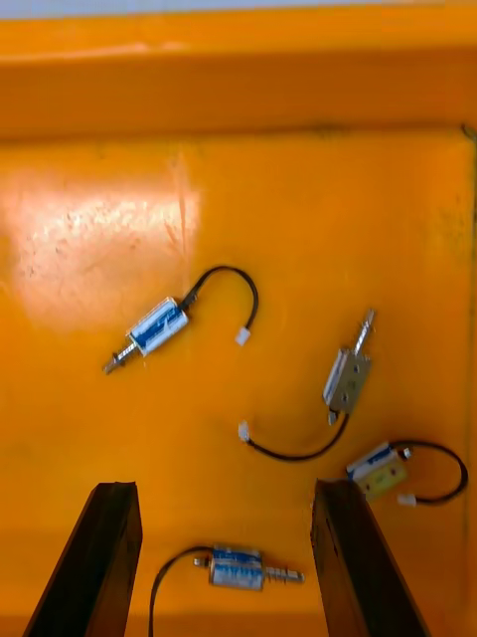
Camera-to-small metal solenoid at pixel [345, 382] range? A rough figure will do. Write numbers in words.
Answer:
One hundred ninety-three millimetres.
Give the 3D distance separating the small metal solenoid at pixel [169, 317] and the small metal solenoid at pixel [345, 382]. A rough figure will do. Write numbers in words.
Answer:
Ninety-three millimetres.
